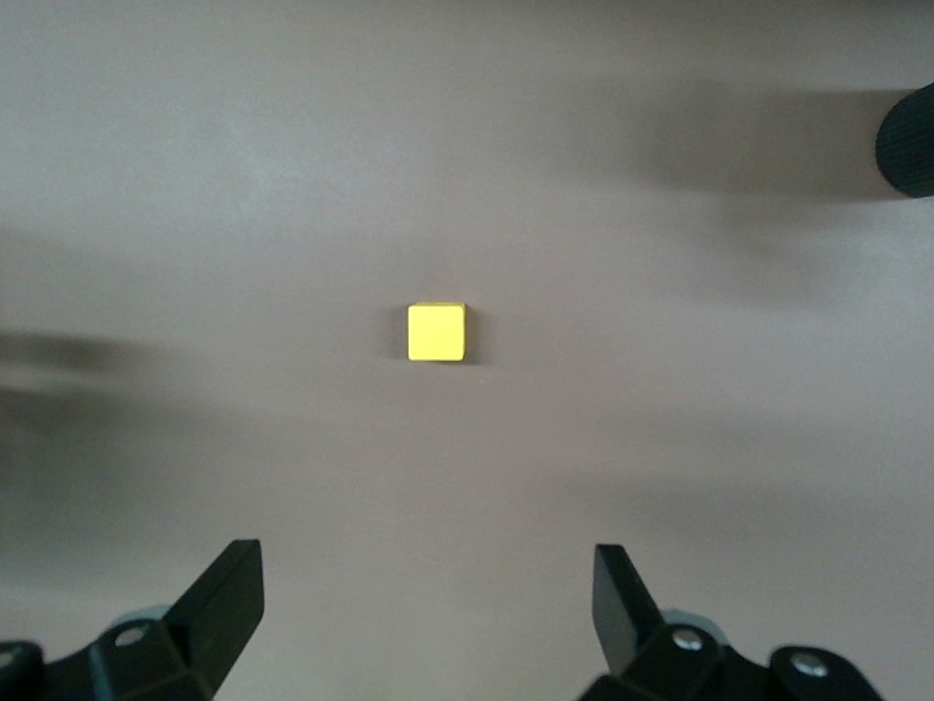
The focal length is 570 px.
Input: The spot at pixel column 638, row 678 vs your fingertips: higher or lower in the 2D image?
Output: lower
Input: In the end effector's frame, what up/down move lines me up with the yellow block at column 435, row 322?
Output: up 4.7 cm
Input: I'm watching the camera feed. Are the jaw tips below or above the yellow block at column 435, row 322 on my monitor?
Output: below
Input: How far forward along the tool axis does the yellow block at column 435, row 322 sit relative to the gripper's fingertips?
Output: around 35.5 cm
